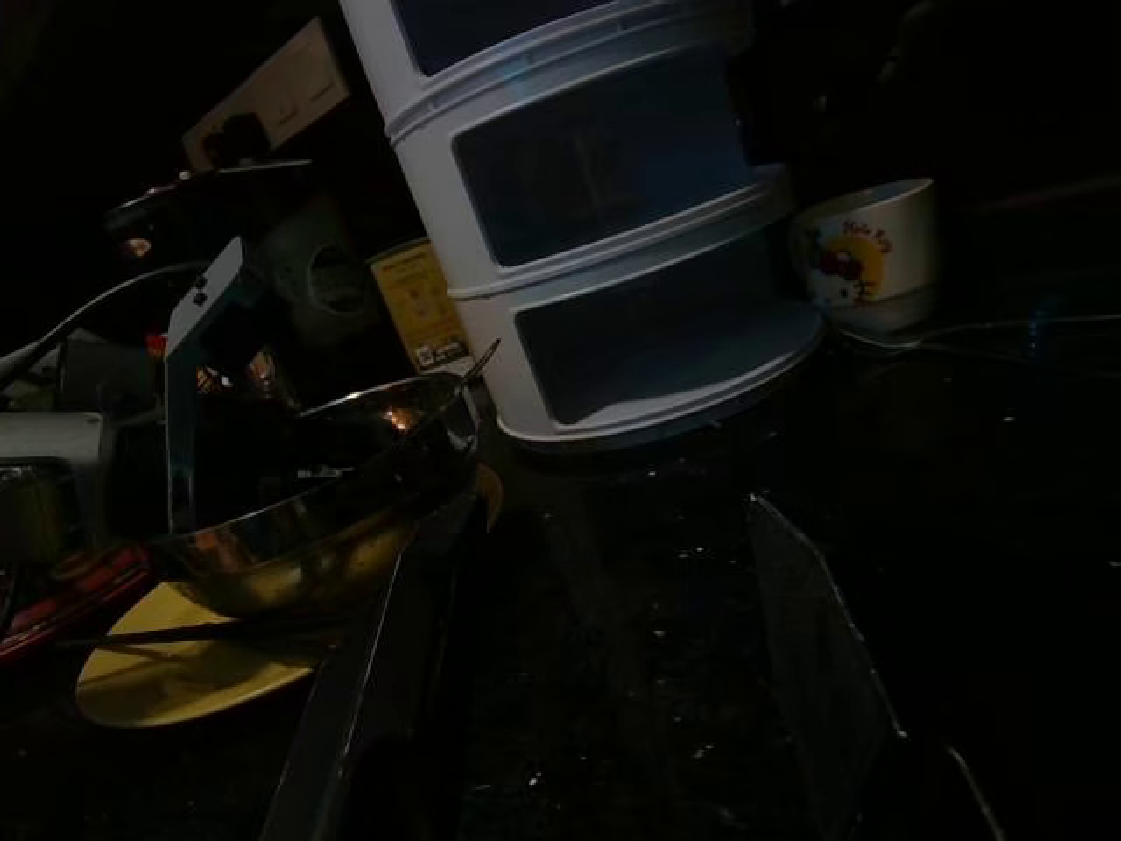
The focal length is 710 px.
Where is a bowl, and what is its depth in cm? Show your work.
Pixel: (321, 552)
Edge pixels: (214, 609), (467, 392)
Apparent size = √((467 − 214)² + (609 − 392)²) = 333 px
Real size ≈ 13.7 cm
Depth = focal length × real size ÷ apparent size = 710 × 13.7 ÷ 333 = 29.2 cm
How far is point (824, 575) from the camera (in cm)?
8.1
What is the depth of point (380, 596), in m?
0.077
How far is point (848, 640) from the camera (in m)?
0.073
